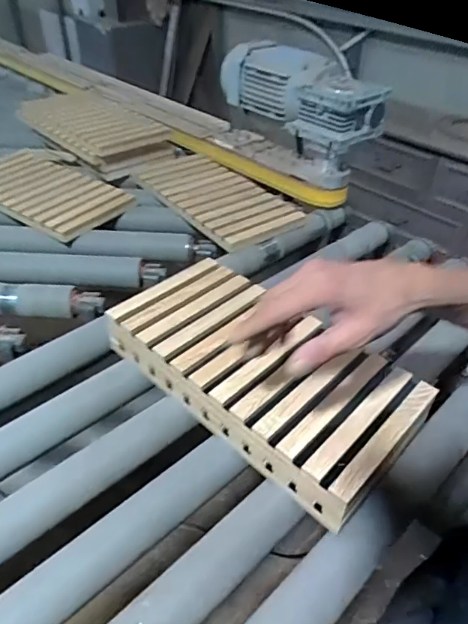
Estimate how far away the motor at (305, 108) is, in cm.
91.5
